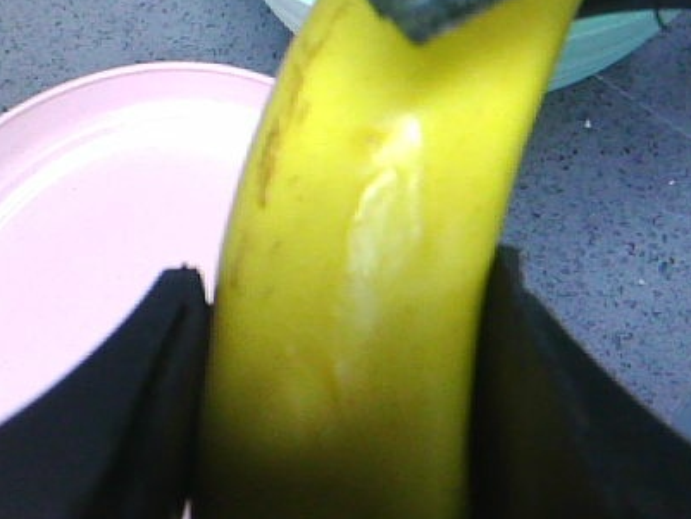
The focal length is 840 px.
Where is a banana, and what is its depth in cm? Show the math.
Position in the image: (376, 188)
Edges: (224, 240), (481, 296)
Apparent size = √((481 - 224)² + (296 - 240)²) = 263 px
True size ≈ 3.5 cm
Distance = focal length × true size / apparent size = 840 × 3.5 / 263 = 11.2 cm
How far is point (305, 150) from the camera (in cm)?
10.7
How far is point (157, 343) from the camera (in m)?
0.10
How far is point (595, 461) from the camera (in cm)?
7.9
